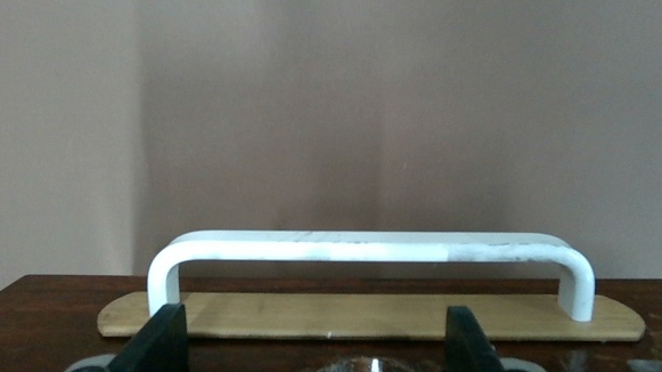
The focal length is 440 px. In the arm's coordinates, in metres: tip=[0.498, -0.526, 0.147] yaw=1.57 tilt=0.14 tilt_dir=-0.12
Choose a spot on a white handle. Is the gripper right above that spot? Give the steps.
White handle: pixel (345, 247)
Going straight down, the gripper lands at: (317, 314)
Gap right in the image ≈ 0.012 m
Gap up in the image ≈ 0.023 m
Image right, in the arm's axes = (cos(yaw), sin(yaw)) = (cos(1.57), sin(1.57)) = (0.001, 1.000)
Image up, in the arm's axes = (-sin(yaw), cos(yaw)) = (-1.000, 0.001)
Move = gap right × image right + gap up × image up = 0.012 × (0.001, 1.000) + 0.023 × (-1.000, 0.001) = (-0.023, 0.012) m
Goal = tip + move = (0.498, -0.526) + (-0.023, 0.012) = (0.475, -0.514) m
Length of the move = √((-0.023)² + 0.012²) = 0.026 m
Lined up (within 0.02 m)? 0.026 ≥ 0.02, so no
